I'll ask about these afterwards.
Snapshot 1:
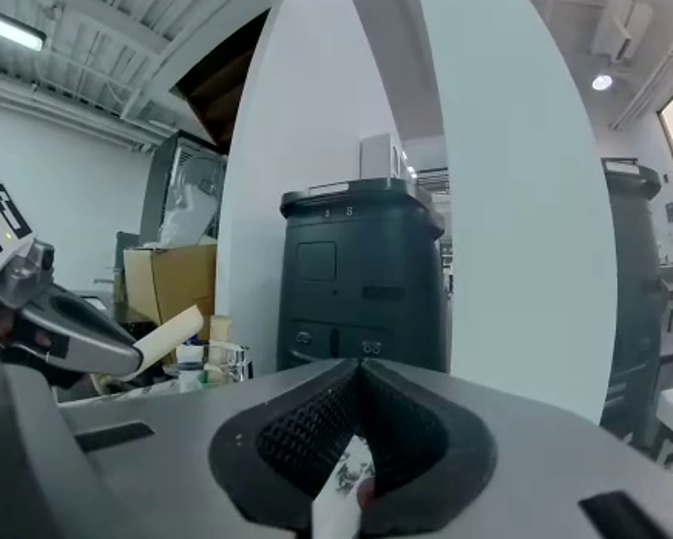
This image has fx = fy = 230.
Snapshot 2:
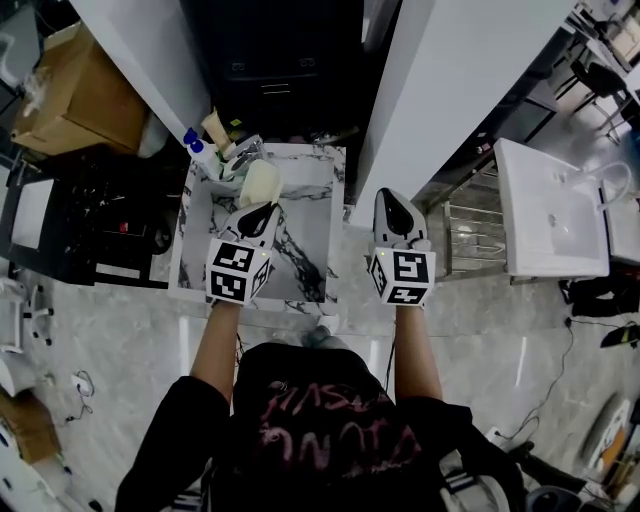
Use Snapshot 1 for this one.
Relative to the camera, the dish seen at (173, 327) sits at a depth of 7.7 inches.
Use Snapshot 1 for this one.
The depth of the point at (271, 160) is 39.6 inches.
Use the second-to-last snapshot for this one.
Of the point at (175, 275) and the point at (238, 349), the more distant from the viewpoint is the point at (175, 275).
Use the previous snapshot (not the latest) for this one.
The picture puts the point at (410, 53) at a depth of 114.0 inches.
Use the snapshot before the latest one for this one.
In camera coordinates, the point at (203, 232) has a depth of 63.7 inches.
